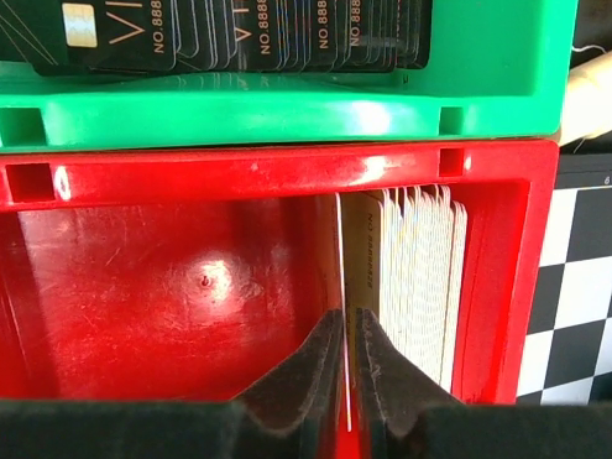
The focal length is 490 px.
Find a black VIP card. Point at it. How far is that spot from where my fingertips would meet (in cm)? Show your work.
Where the fingertips would meet: pixel (348, 320), depth ≈ 14.9 cm
Black VIP card: pixel (118, 16), depth ≈ 13.5 cm
Ahead = object depth − fingertip depth = 13.5 − 14.9 = -1.4 cm
Right of the fingertips ≈ -6.5 cm
Down from the fingertips ≈ -8.7 cm
Straight-line distance = √(ahead² + right² + down²) = √((-1.4)² + (-6.5)² + (-8.7)²) = 10.9 cm
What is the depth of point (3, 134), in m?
0.084
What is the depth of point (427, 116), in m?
0.114
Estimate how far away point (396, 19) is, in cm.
15.8
